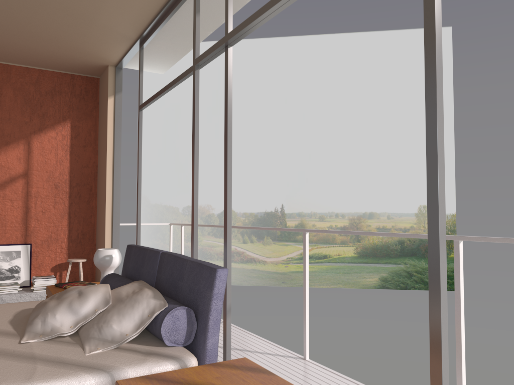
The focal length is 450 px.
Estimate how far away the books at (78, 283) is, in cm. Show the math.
Edge pixels: (57, 287), (98, 282)
Physical size ≈ 36.0 cm
Apparent size = sqrt((98 - 57)^2 + (287 - 282)^2) = 41 px
Depth = focal length * physical size / apparent size = 450 * 36.0 / 41 = 395.1 cm
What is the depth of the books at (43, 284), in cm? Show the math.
Edge pixels: (33, 284), (54, 284)
Physical size ≈ 26.1 cm
Apparent size = 54 - 33 = 21 px
Depth = focal length * physical size / apparent size = 450 * 26.1 / 21 = 559.3 cm
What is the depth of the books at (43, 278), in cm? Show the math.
Edge pixels: (32, 278), (55, 277)
Physical size ≈ 29.5 cm
Apparent size = sqrt((55 - 32)^2 + (278 - 277)^2) = 23 px
Depth = focal length * physical size / apparent size = 450 * 29.5 / 23 = 577.2 cm
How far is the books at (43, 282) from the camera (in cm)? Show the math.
Edge pixels: (32, 283), (56, 281)
Physical size ≈ 29.6 cm
Apparent size = sqrt((56 - 32)^2 + (283 - 281)^2) = 24 px
Depth = focal length * physical size / apparent size = 450 * 29.6 / 24 = 555.0 cm
